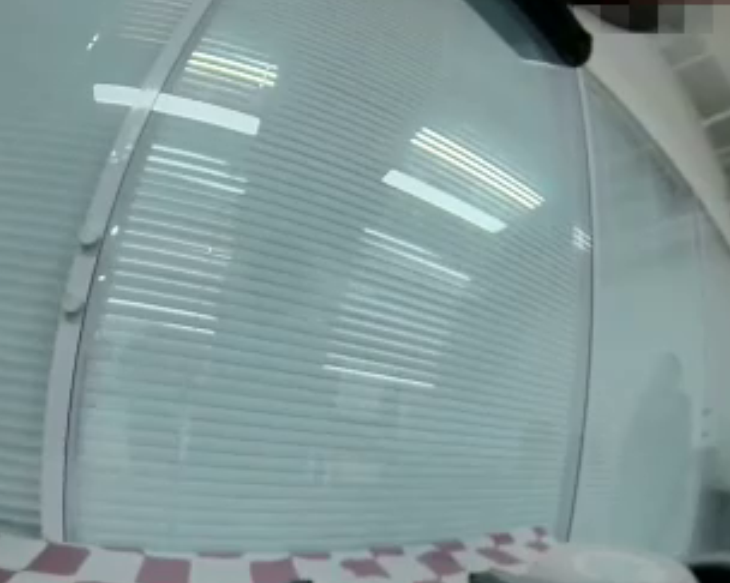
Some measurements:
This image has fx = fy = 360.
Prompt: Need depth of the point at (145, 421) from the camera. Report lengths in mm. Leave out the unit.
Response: 471

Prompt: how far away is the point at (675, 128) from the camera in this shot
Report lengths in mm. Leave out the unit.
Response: 1805

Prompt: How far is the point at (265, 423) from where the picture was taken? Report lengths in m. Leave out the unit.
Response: 0.543

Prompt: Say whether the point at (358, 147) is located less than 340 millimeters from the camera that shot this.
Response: no

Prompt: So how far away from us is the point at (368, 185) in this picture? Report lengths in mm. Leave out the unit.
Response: 743

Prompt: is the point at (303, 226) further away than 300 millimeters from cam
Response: yes

